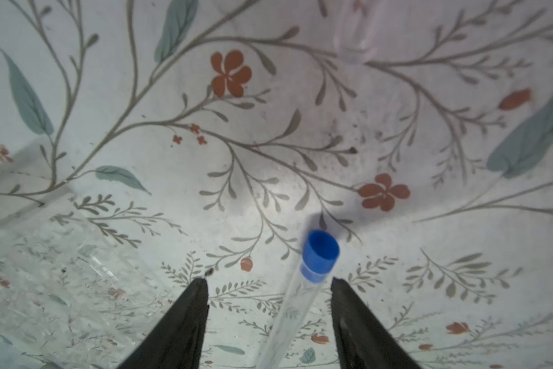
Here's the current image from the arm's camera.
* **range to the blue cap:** 0.101 m.
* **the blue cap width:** 0.015 m.
